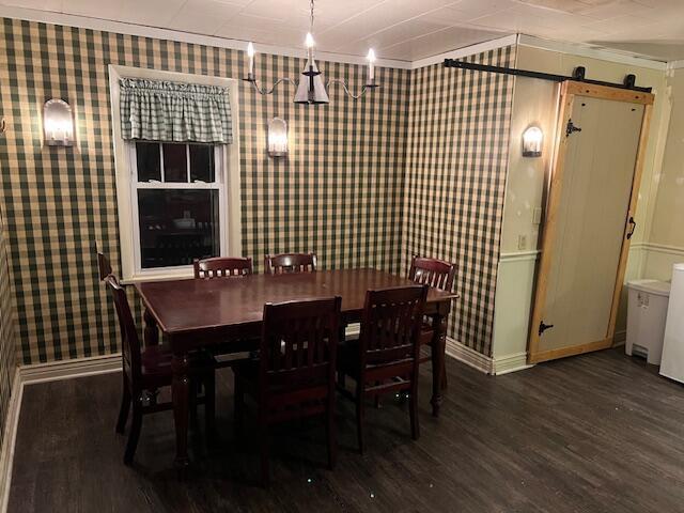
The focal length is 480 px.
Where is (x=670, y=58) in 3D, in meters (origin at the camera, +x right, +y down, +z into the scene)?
(2.71, -1.64, 3.98)

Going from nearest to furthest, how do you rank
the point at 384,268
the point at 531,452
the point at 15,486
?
the point at 15,486 < the point at 531,452 < the point at 384,268

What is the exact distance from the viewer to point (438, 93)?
416 centimetres

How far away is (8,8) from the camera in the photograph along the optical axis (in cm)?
304

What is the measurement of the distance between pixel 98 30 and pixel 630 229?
14.7 ft

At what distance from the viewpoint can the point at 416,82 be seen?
4.44 metres

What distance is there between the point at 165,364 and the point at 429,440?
1.57m

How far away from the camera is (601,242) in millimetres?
4109

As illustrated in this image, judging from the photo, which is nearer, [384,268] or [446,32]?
[446,32]

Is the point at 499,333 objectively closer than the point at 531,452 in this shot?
No

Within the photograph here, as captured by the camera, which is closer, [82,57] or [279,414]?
[279,414]

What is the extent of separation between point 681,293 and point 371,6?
10.0ft

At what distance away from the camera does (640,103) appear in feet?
12.9

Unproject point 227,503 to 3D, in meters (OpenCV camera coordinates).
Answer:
(-0.54, 1.16, 2.27)

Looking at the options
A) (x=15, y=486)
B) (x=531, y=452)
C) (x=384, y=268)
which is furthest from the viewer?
(x=384, y=268)

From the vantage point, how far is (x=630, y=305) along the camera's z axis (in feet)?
13.9

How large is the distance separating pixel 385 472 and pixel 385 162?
2.85 metres

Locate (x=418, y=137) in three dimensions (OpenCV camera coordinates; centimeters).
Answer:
(71, -110, 446)

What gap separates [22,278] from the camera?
3.35 meters

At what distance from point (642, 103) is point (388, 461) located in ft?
11.4

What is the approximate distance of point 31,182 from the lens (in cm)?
327

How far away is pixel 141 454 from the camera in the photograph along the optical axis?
2.63 meters

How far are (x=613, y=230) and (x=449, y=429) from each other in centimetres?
242
